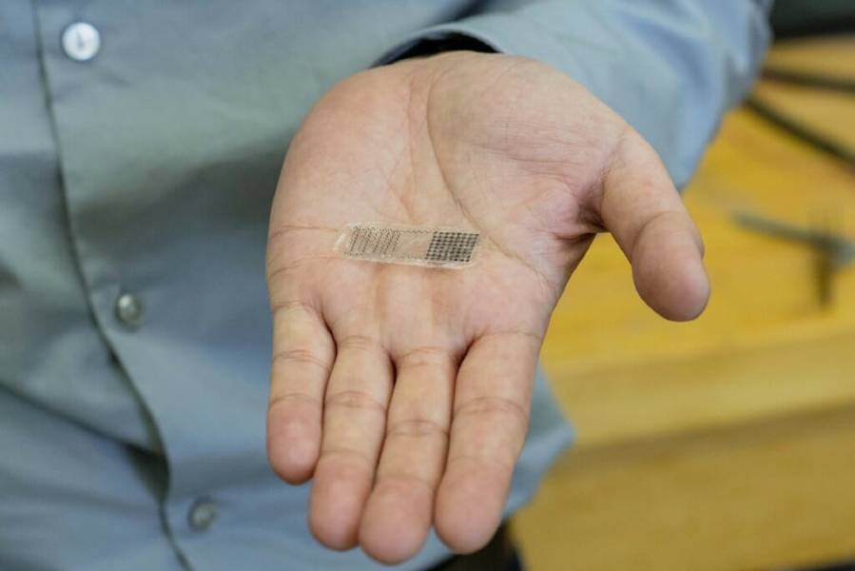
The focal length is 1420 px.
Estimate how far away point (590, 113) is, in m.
0.40
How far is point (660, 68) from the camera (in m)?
0.47
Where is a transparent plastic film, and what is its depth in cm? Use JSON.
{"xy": [409, 246], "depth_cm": 41.7}
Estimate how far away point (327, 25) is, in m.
0.47
